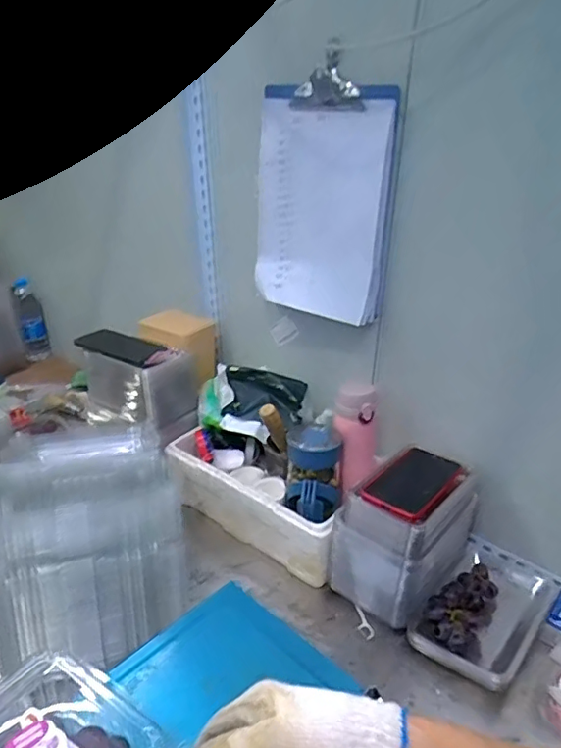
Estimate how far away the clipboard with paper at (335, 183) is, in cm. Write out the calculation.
Edge pixels: (335, 39), (315, 316)
Real span ≈ 40.0 cm
Span in pixels = √((335 - 315)² + (316 - 39)²) = 278 px
Focal length ≈ 550 px
Distance from the camera = focal length × real span / span in pixels = 550 × 40.0 / 278 = 79.1 cm
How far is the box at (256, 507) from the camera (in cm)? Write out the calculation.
Edge pixels: (165, 451), (329, 553)
Real span ≈ 30.7 cm
Span in pixels = √((329 - 165)² + (553 - 451)²) = 193 px
Distance from the camera = focal length × real span / span in pixels = 550 × 30.7 / 193 = 87.5 cm
